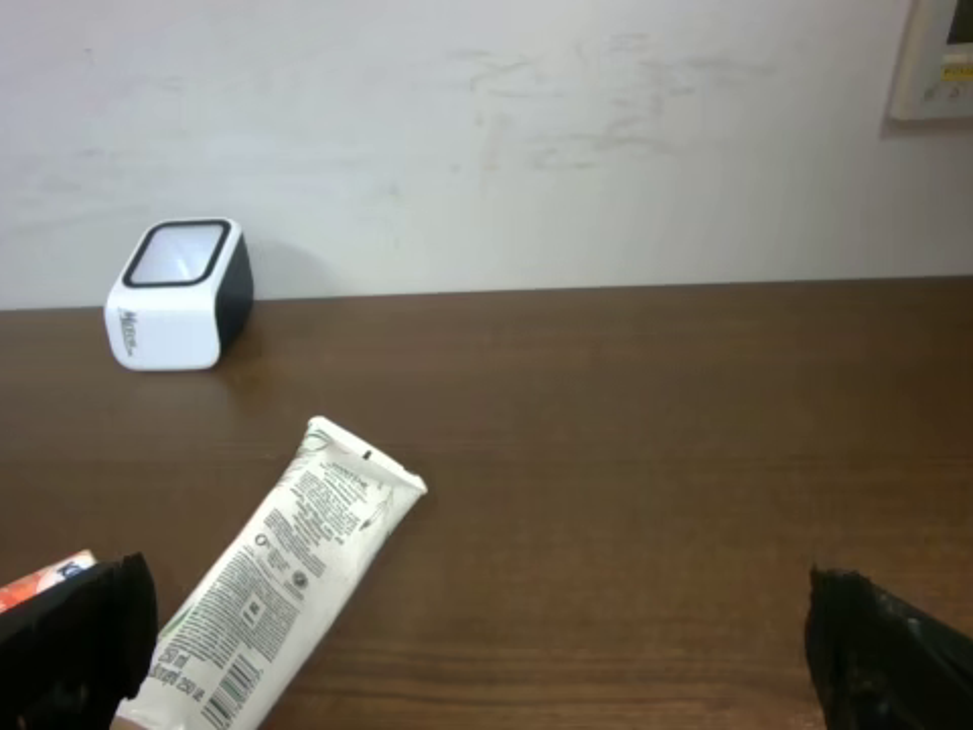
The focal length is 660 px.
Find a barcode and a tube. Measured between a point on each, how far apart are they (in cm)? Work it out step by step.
Barcode: pixel (234, 690), depth ≈ 23.9 cm
Tube: pixel (252, 621), depth ≈ 25.9 cm
Offset across the image ≈ 1.8 cm
Depth offset = 25.9 - 23.9 = 2.0 cm
Distance = √(offset across the image² + depth offset²) = √(1.8² + 2.0²) = 2.7 cm
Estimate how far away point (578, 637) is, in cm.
28.8
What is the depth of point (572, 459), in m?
0.399
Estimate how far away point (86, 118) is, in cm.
57.2
